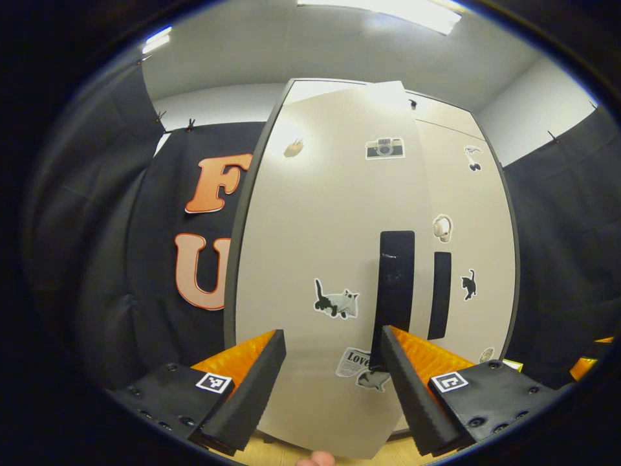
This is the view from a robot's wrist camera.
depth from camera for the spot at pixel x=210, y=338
~27.5 inches
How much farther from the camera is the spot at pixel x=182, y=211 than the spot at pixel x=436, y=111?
~16.4 inches
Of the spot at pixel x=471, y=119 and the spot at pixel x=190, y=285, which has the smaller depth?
the spot at pixel x=471, y=119
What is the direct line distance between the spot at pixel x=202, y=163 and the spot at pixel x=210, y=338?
~34.6 inches
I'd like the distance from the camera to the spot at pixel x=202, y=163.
~32.6 inches
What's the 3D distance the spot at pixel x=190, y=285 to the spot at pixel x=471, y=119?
~45.8 inches
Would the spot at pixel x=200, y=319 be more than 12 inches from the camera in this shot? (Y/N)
Y
